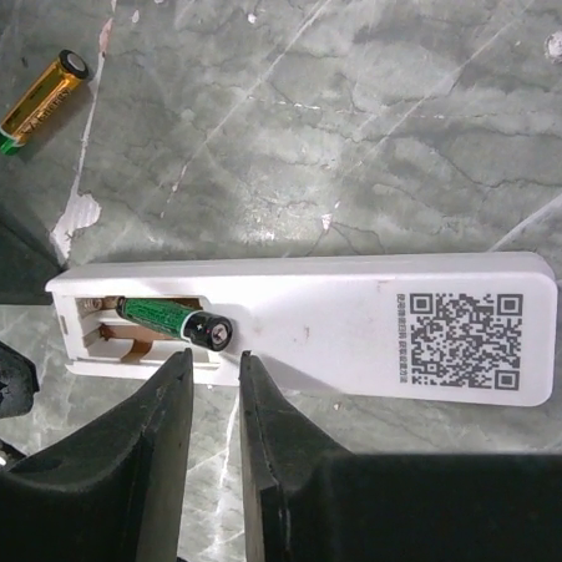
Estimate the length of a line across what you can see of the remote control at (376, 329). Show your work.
Physical span ~ 14.7 cm
Opposite edges: (60, 329), (555, 329)
Span in the image = 555 - 60 = 495 px
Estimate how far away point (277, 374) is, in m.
0.156
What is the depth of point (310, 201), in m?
0.156
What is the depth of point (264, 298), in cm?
14.9
